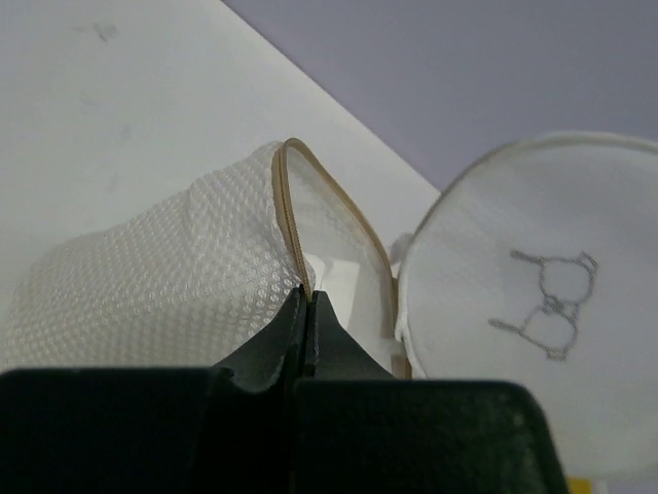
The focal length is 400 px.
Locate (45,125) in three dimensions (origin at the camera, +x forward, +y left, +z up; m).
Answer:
(0.314, 0.223, 0.098)

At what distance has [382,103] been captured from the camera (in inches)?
25.63

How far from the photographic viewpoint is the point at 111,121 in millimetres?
356

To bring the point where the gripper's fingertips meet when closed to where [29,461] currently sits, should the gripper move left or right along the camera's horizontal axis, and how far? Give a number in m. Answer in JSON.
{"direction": "left", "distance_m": 0.016}

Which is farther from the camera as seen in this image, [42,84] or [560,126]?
[560,126]

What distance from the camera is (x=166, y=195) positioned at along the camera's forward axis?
372 millimetres

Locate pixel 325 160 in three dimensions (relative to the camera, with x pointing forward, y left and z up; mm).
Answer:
(568, 3, 126)

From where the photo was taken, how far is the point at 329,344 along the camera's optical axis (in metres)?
0.092

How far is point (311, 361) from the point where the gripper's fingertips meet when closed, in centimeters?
6.7

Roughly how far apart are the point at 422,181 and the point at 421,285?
23.12 inches

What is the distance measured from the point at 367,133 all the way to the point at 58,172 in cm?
47.9

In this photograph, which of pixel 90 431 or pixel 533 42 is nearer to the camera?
pixel 90 431

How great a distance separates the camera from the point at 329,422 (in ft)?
0.101

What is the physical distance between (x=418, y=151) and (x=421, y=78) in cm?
15.6

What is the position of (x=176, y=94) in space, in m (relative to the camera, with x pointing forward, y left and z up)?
(0.417, 0.158, 0.162)

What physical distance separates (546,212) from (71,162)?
1.123 ft

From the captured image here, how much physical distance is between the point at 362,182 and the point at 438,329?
428mm

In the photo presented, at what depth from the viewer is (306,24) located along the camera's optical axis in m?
0.543

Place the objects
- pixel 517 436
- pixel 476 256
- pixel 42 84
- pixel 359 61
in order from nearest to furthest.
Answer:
pixel 517 436 → pixel 476 256 → pixel 42 84 → pixel 359 61

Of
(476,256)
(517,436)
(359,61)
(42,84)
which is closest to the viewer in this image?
(517,436)

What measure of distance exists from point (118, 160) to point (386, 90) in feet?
1.400

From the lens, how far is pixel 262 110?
505mm

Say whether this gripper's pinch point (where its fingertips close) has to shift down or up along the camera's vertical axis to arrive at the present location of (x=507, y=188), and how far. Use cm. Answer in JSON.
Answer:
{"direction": "up", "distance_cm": 4.9}

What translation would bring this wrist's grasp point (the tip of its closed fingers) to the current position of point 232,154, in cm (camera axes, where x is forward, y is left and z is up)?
(29.7, 9.9, 12.3)

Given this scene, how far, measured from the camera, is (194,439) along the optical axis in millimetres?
33

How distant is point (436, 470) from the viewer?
1.12 inches

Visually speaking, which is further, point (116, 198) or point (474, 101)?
point (474, 101)
